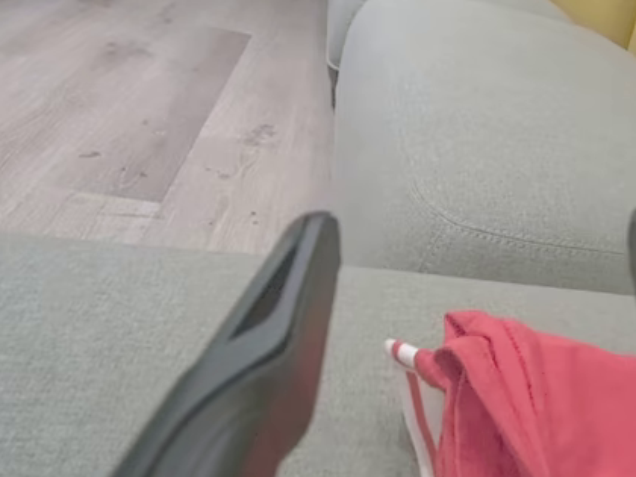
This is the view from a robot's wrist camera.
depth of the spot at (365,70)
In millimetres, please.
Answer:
1069 mm
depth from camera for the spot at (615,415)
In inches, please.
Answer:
9.1 in
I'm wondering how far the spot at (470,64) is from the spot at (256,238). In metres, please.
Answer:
0.439 m
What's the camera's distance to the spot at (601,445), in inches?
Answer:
8.8 in
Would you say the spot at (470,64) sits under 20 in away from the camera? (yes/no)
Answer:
no
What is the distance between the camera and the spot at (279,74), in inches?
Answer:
77.6 in
